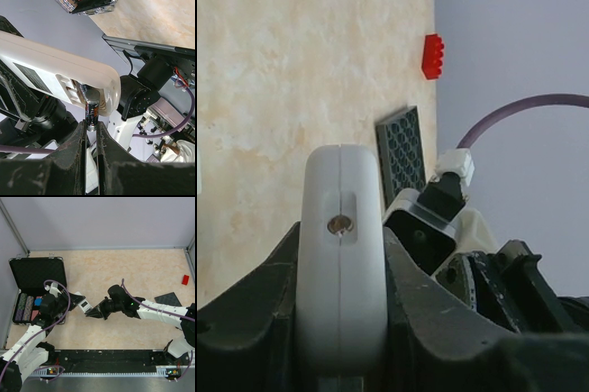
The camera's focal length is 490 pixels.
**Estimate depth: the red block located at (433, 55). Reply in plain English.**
Around 75.8 cm.

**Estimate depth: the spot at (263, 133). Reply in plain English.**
Around 37.5 cm.

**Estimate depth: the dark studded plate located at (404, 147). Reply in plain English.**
Around 64.7 cm.

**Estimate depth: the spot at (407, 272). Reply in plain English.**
Around 10.8 cm.

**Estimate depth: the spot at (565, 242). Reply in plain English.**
Around 81.5 cm.

